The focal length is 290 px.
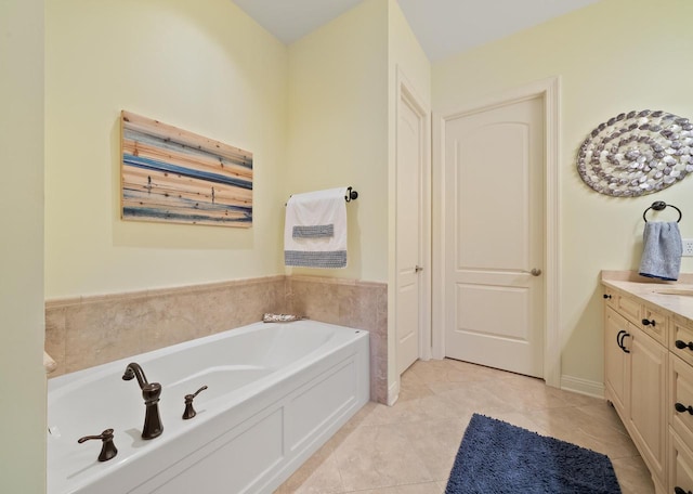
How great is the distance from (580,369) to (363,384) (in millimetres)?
1568

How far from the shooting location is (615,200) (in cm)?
192

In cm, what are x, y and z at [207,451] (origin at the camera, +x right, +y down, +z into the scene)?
(-49, 72, 102)

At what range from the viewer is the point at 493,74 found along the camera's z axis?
7.80 ft

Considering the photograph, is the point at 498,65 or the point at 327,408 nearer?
the point at 327,408

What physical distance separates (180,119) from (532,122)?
99.9 inches

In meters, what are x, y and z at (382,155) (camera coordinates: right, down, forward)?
(0.24, -0.61, 1.92)

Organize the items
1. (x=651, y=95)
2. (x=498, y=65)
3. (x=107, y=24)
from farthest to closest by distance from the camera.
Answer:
(x=498, y=65), (x=651, y=95), (x=107, y=24)

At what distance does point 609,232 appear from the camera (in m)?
1.94

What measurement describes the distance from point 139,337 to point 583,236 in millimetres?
2894

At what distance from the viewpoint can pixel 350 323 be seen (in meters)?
2.06

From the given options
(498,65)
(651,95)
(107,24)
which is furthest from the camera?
(498,65)

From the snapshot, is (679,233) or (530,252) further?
(530,252)

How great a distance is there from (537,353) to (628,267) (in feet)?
2.86

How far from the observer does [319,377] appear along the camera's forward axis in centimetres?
153

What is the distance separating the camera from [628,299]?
1521mm

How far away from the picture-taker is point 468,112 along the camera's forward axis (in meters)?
2.50

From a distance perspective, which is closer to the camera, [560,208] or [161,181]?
[161,181]

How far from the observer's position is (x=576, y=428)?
5.42 ft

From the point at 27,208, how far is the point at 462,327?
2.75 meters

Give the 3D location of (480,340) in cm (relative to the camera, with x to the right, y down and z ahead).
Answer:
(116, 81, 249)

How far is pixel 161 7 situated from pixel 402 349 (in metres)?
2.77

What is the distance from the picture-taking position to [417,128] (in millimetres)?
2596
